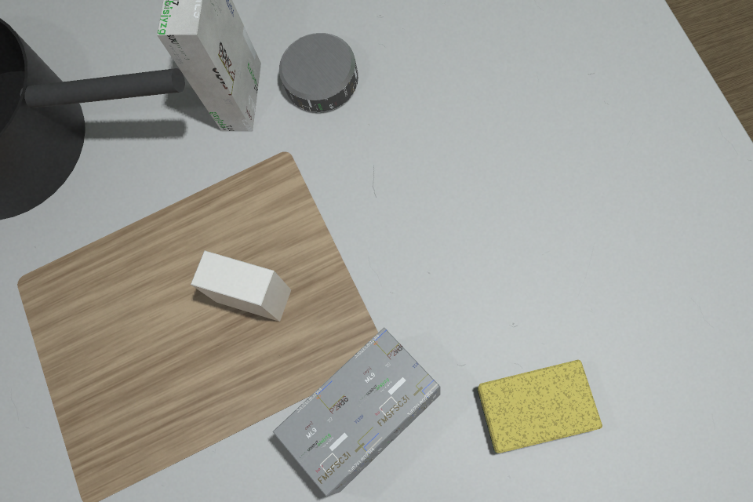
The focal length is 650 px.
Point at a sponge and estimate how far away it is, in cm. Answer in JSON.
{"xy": [538, 406], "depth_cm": 58.6}
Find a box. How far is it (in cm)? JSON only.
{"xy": [241, 285], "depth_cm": 59.8}
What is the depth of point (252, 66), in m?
0.724
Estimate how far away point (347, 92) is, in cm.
71.7
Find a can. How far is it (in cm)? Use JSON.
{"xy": [318, 72], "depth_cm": 70.7}
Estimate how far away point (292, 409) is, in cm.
63.5
